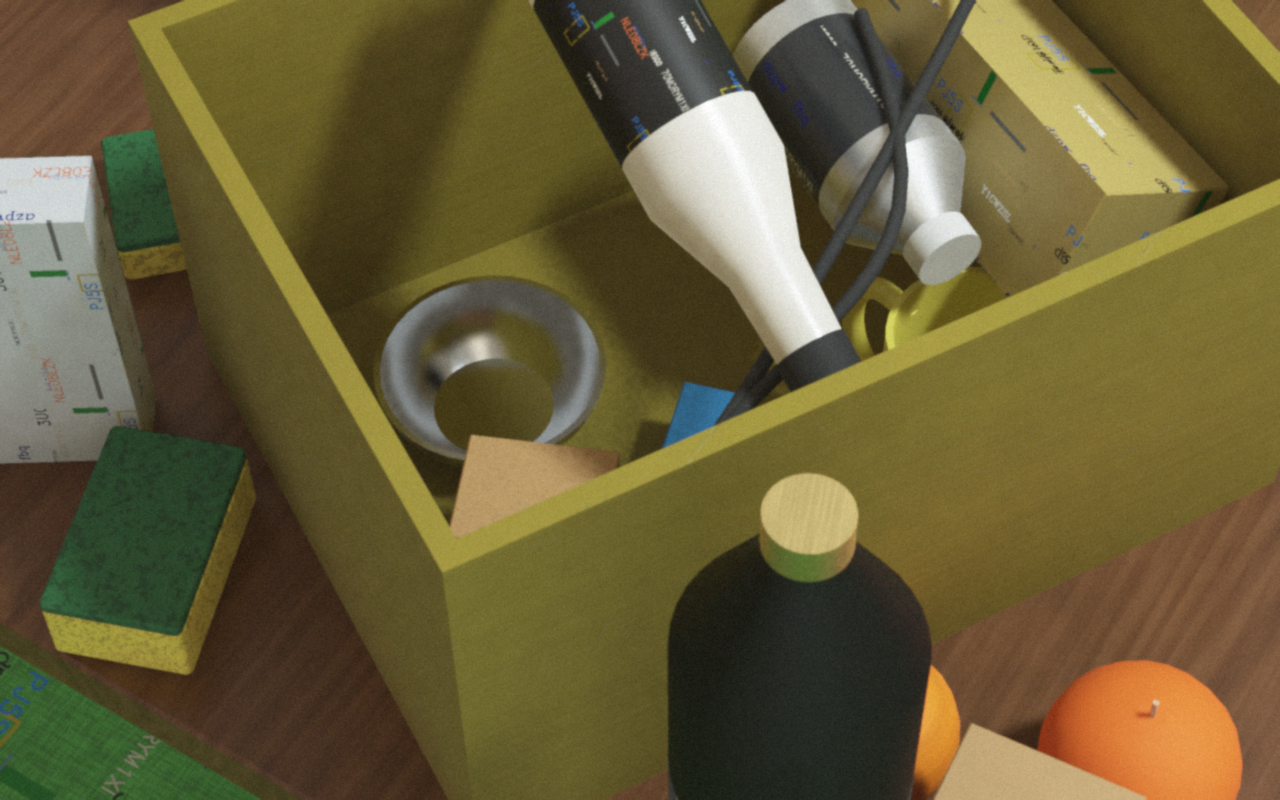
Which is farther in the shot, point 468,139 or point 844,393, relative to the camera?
point 468,139

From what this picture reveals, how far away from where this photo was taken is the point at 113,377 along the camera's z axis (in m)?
1.154

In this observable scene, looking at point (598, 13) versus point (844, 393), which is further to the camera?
point (598, 13)

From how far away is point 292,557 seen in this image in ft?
3.847

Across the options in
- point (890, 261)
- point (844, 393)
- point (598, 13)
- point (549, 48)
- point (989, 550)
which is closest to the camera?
point (844, 393)

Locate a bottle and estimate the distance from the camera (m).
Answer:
(702, 162), 1.005 m

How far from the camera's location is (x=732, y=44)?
4.092 feet

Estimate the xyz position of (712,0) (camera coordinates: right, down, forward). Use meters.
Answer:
(0.034, -0.185, 1.216)

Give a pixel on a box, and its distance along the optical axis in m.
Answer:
[1046, 137], 1.080 m

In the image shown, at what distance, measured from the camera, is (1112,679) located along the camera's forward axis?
1.051 m

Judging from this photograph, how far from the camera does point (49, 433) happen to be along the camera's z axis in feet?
3.891

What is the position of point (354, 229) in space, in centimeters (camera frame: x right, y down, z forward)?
(-13.2, -7.9, 121.3)

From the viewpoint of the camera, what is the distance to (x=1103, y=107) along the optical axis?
1112 millimetres

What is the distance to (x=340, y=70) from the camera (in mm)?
1131

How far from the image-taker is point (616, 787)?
3.598ft

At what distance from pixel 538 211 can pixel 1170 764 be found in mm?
424

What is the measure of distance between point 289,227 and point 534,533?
32.4cm

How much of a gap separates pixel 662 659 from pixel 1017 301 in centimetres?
20.0

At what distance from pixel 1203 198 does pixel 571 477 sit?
0.950 feet
